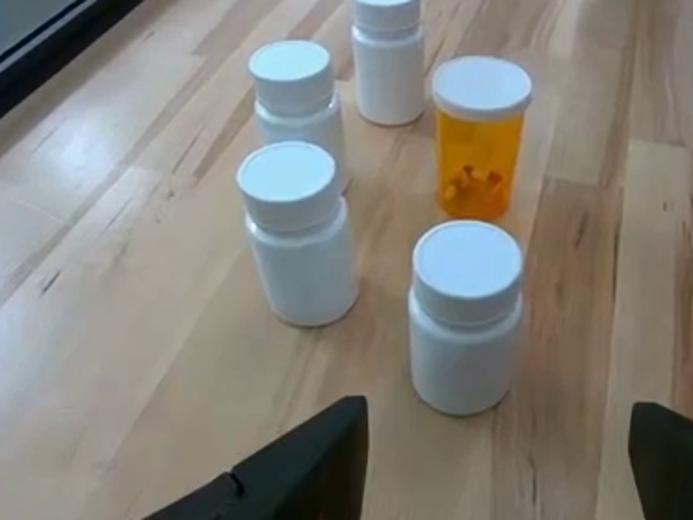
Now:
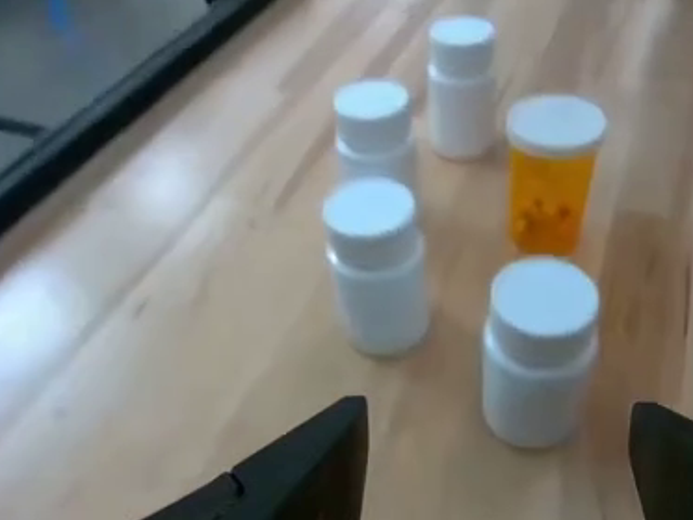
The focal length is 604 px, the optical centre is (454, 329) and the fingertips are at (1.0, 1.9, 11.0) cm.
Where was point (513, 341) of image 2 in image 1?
[439, 306]
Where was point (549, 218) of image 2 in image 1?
[479, 184]
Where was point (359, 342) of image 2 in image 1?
[284, 312]
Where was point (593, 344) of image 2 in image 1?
[518, 307]
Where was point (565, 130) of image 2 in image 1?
[490, 92]
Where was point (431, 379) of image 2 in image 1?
[359, 347]
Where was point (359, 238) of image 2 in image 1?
[278, 204]
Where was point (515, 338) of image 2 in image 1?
[440, 303]
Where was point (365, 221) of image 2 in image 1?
[283, 187]
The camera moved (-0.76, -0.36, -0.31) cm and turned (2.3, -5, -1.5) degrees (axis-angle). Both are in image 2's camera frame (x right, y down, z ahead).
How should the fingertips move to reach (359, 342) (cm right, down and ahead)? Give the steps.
Same point in image 1: (284, 312)
Lens distortion: small
With the camera's turn undone = (284, 312) rotated by (-2.3, 5, 1.5) degrees = (340, 333)
Parallax in x = 340 - 359 = -19 px
Pixels from centre = 340 - 454 = -114 px
Depth = (focal length * move right - pixels from centre * move ahead) / parallax = (604 * (-0.76) - (-114) * (-0.31)) / (-19) = (-459.04 - 35.34) / (-19) = -494.38 / (-19) = 26.0 cm
Right of the camera = (x - centre x) * depth / focal length = (359 - 454) * 26.0 / 604 = -4.1 cm
Down from the camera = (y - centre y) * depth / focal length = (342 - 329) * 26.0 / 604 = 0.6 cm
From the fingertips = (right, down, depth) - fingertips = (-4.1, 0.6, 26.0) - (1.0, 1.9, 11.0) = (-5.1, -1.3, 15.0) cm
Between the fingers? no
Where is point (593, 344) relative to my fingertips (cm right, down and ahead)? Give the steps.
Same point in image 1: (518, 307)
Lens distortion: small
With the camera's turn undone = (518, 307) rotated by (-2.3, 5, 1.5) degrees = (572, 334)
Parallax in x = 572 - 593 = -21 px
Pixels from centre = 572 - 454 = 118 px
Depth = (focal length * move right - pixels from centre * move ahead) / parallax = (604 * (-0.76) - 118 * (-0.31)) / (-21) = (-459.04 - (-36.58)) / (-21) = -422.46 / (-21) = 20.1 cm
Right of the camera = (x - centre x) * depth / focal length = (593 - 454) * 20.1 / 604 = 4.6 cm
Down from the camera = (y - centre y) * depth / focal length = (344 - 329) * 20.1 / 604 = 0.5 cm
From the fingertips = (right, down, depth) - fingertips = (4.6, 0.5, 20.1) - (1.0, 1.9, 11.0) = (3.6, -1.4, 9.1) cm
Between the fingers? no
